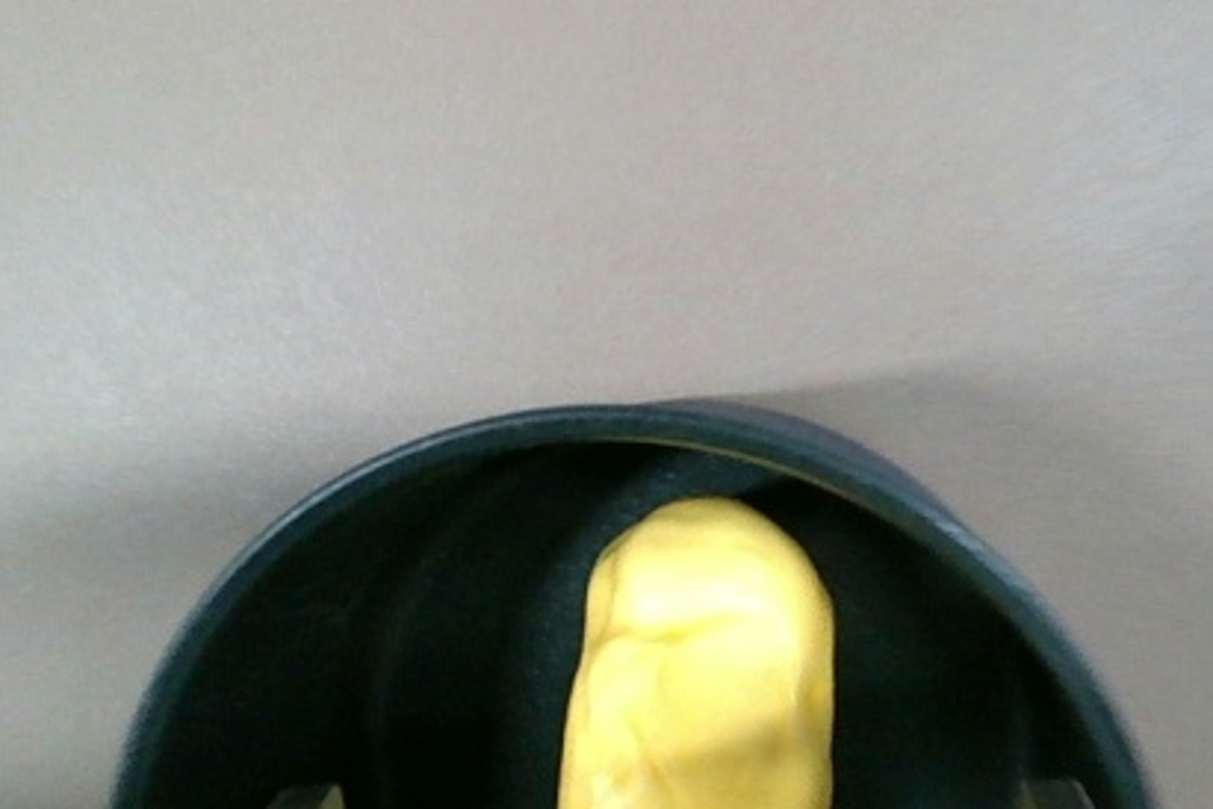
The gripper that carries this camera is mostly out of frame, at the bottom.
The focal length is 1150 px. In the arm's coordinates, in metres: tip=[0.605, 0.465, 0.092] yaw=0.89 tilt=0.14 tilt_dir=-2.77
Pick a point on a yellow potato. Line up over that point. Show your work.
Yellow potato: pixel (697, 739)
Where the gripper would land: (725, 707)
Offset right in the picture ≈ -0.004 m
Offset up in the picture ≈ -0.006 m
Picture right, in the arm's axes = (cos(yaw), sin(yaw)) = (cos(0.89), sin(0.89)) = (0.629, 0.777)
Picture up, in the arm's axes = (-sin(yaw), cos(yaw)) = (-0.777, 0.629)
Move = offset right × picture right + offset up × picture up = -0.004 × (0.629, 0.777) + (-0.006) × (-0.777, 0.629) = (0.002, -0.007) m
Target = tip + move = (0.605, 0.465) + (0.002, -0.007) = (0.607, 0.458) m
Distance to move = √(0.002² + (-0.007)²) = 0.007 m
Lined up to begin with (within 0.02 m)? 0.007 < 0.02, so yes
